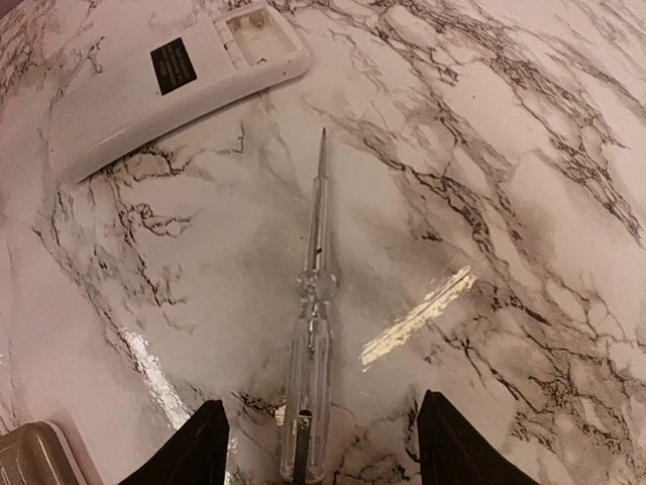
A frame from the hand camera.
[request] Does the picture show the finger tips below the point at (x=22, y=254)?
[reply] yes
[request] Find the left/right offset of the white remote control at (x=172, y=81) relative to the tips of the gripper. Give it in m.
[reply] 0.065m to the left
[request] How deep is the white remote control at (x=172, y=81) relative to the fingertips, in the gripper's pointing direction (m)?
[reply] 0.090m
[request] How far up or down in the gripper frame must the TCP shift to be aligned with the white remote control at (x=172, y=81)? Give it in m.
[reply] 0.090m up
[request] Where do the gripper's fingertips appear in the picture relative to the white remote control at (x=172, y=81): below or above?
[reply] below
